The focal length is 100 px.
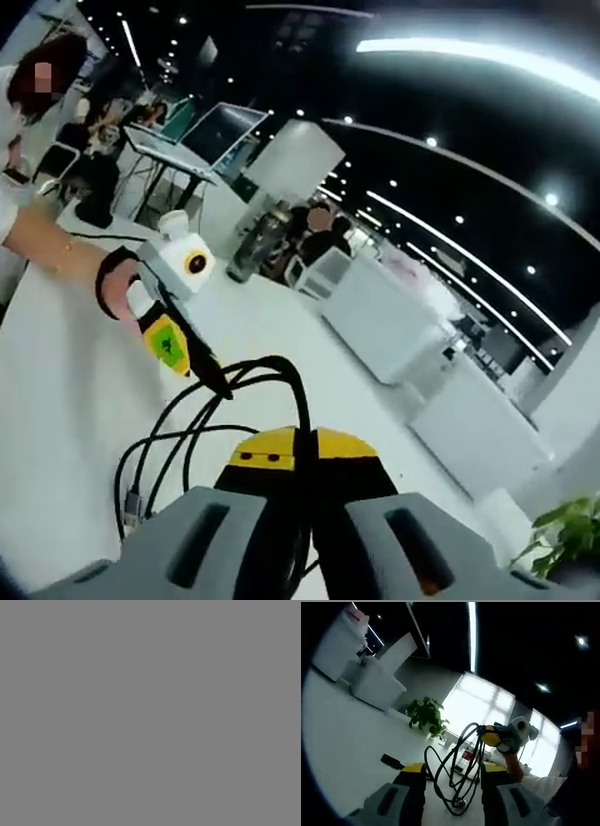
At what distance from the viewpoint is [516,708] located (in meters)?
2.389

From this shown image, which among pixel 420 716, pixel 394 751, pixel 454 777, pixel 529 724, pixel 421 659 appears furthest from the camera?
pixel 421 659

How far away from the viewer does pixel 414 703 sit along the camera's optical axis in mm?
820

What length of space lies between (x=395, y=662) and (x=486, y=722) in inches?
120.23

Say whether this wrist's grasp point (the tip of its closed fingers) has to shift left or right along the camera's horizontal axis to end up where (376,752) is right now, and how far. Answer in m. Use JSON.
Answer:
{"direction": "left", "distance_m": 0.186}

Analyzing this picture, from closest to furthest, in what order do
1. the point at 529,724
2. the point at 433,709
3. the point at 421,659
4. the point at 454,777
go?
the point at 529,724 → the point at 454,777 → the point at 433,709 → the point at 421,659

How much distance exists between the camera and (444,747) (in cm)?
82.9

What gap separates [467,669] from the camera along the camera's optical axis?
9.699 feet

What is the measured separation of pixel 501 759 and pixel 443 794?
207.5 centimetres

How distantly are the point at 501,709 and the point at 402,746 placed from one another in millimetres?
2645

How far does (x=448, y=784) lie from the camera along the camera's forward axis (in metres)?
0.238

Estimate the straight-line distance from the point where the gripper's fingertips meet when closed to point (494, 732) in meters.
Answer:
0.146

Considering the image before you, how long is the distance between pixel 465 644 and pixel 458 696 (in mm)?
1526

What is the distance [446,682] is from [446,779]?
2912 mm

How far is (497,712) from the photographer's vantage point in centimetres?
247.8

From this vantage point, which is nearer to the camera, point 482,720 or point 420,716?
point 420,716

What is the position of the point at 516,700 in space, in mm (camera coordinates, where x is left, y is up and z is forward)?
(-1829, 469, 2456)

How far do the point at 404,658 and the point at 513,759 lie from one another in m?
3.320

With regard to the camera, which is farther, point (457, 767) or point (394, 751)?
point (457, 767)

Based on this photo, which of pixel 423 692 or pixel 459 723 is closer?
pixel 459 723

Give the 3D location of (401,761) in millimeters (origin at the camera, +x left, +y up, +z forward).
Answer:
(143, -124, 219)

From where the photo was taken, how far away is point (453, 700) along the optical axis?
2.752 metres

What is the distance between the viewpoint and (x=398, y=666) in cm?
235.4

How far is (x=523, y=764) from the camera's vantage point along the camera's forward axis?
5.771 ft

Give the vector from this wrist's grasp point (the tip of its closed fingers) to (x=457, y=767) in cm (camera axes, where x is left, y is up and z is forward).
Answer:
(-1.9, -19.5, 29.8)

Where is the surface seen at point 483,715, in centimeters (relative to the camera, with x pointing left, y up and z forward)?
(-76.4, 1.4, 251.5)

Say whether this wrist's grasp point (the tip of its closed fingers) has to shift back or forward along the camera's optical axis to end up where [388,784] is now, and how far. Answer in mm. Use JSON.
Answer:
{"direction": "back", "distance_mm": 76}
